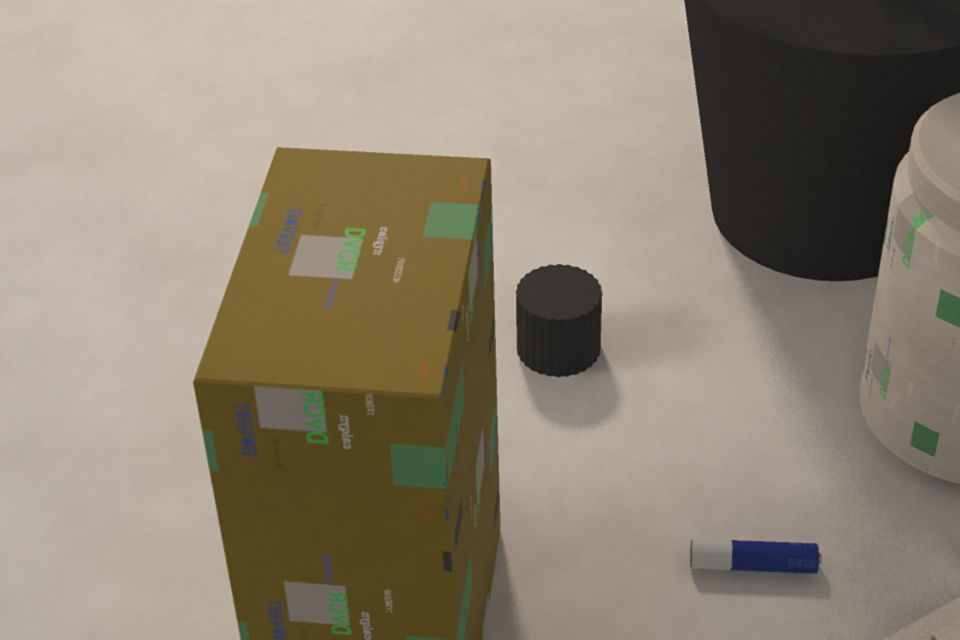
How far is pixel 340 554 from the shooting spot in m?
0.488

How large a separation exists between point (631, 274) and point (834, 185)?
0.317ft

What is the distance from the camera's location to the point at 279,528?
1.586 feet

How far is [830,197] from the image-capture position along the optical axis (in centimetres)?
68.8

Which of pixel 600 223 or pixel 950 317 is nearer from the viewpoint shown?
pixel 950 317

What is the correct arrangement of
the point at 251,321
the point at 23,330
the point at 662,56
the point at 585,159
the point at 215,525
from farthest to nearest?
the point at 662,56 → the point at 585,159 → the point at 23,330 → the point at 215,525 → the point at 251,321

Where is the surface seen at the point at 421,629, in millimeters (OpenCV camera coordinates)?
(-17, 90, 505)

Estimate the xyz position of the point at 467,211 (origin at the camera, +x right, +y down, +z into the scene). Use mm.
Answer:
(-4, -31, 499)

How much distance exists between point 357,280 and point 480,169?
0.060 metres

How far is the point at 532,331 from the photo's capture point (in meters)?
0.676

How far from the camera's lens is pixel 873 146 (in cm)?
66.5

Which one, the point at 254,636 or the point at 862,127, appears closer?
the point at 254,636

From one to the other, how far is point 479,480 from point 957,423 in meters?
0.182

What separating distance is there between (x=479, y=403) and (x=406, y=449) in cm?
7.6

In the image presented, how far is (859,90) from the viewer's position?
643 mm

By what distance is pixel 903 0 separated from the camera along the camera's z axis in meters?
0.656

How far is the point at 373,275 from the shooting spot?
1.569ft
